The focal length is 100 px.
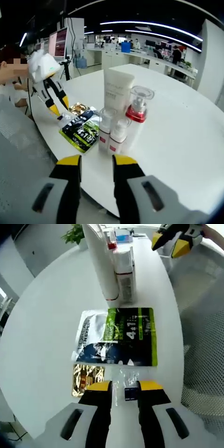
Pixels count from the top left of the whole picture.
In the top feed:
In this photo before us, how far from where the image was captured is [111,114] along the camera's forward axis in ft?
0.564

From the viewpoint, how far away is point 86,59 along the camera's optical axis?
3.215 meters

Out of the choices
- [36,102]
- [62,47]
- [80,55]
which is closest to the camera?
[36,102]

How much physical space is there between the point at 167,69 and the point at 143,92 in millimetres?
2716

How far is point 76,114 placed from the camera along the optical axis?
0.333 metres

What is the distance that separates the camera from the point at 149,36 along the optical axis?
3584 mm

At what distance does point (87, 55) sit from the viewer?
10.304 ft

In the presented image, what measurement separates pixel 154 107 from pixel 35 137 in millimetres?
474

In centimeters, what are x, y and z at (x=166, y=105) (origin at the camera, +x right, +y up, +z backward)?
(26.5, 2.7, -42.8)

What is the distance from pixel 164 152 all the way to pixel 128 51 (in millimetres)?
2919

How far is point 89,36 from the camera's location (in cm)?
413.0

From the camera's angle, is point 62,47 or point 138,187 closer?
point 138,187

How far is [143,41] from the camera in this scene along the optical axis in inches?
152.32

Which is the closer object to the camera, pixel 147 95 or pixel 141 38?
pixel 147 95

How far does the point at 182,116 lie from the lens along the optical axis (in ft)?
1.236

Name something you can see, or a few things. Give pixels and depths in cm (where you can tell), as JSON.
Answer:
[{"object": "red collar", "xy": [138, 109], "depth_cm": 16.0}, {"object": "gold sachet", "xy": [78, 108], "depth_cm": 35.9}, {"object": "tall white tube", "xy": [118, 91], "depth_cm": 16.6}, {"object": "green-and-black pouch", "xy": [84, 130], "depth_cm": 27.6}, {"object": "white mesh chair", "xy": [9, 140]}]

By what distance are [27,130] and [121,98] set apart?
0.988 ft

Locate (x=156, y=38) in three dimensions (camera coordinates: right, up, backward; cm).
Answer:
(235.0, 350.3, -344.4)
